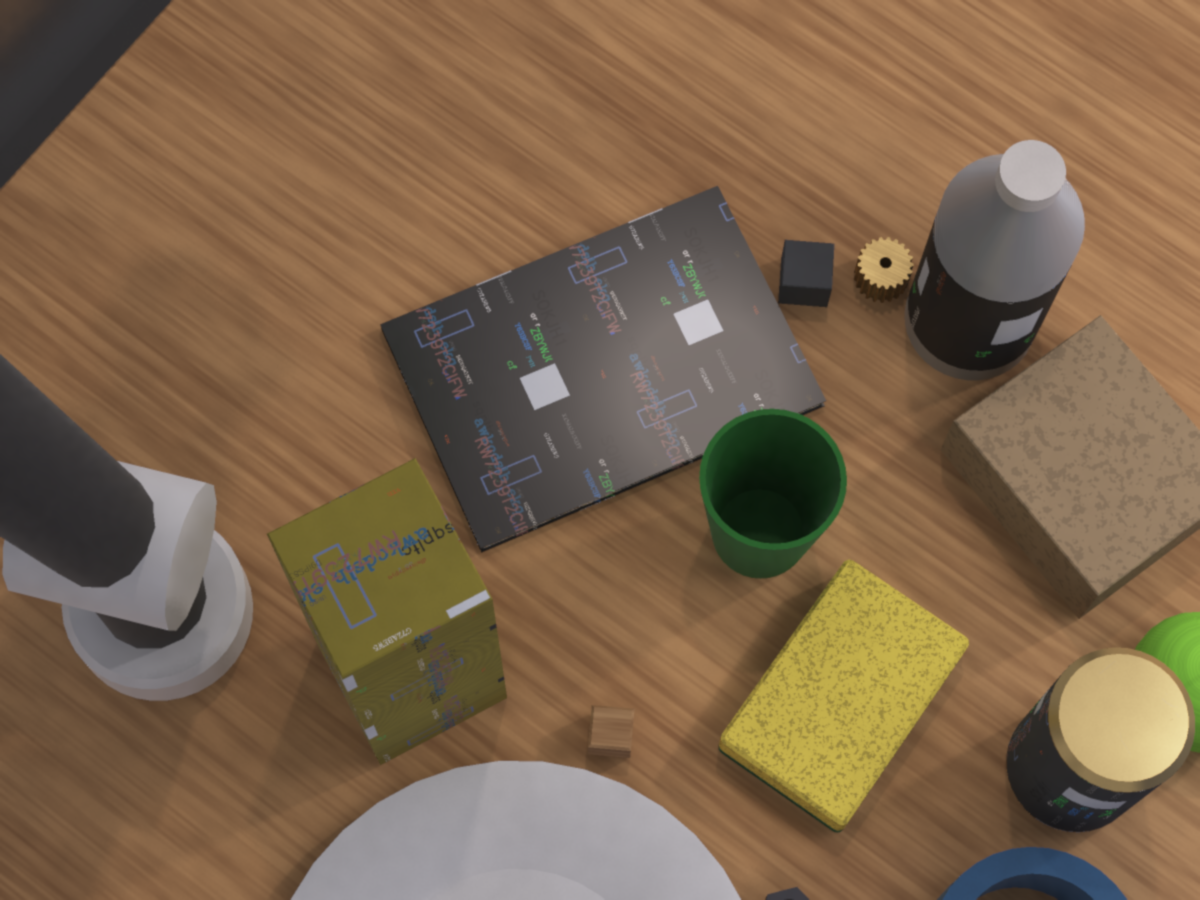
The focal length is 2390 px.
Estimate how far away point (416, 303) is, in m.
1.260
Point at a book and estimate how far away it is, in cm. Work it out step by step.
Location: (598, 366)
Edges: (430, 438), (771, 293)
Size in pixels = √((771 - 430)² + (438 - 293)²) = 371 px
Actual size ≈ 19.5 cm
Distance from the camera = focal length × actual size / size in pixels = 2390 × 19.5 / 371 = 125.6 cm
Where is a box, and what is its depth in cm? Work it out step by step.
Location: (395, 609)
Edges: (321, 650), (476, 570)
Size in pixels = √((476 - 321)² + (650 - 570)²) = 174 px
Actual size ≈ 7.3 cm
Distance from the camera = focal length × actual size / size in pixels = 2390 × 7.3 / 174 = 100.3 cm
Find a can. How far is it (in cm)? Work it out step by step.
Location: (1100, 740)
Edges: (1054, 682), (1143, 797)
Size in pixels = √((1143 - 1054)² + (797 - 682)²) = 145 px
Actual size ≈ 6.4 cm
Distance from the camera = focal length × actual size / size in pixels = 2390 × 6.4 / 145 = 105.5 cm
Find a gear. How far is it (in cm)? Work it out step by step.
Location: (883, 270)
Edges: (874, 301), (891, 241)
Size in pixels = √((891 - 874)² + (301 - 241)²) = 62 px
Actual size ≈ 3.3 cm
Distance from the camera = focal length × actual size / size in pixels = 2390 × 3.3 / 62 = 127.2 cm
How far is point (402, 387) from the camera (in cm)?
124.5
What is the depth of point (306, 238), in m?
1.271
